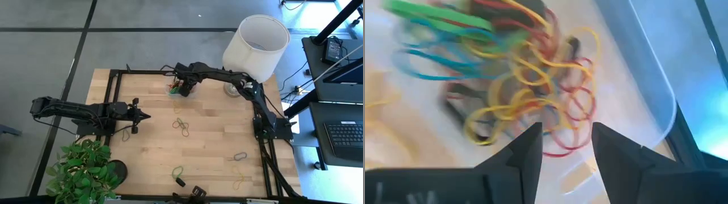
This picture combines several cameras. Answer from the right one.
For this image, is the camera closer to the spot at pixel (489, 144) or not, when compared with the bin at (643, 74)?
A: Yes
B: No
A

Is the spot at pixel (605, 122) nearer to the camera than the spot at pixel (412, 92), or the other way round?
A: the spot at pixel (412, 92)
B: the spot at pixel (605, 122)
A

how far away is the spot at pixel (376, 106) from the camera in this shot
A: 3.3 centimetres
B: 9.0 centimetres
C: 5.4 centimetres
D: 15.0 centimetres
D

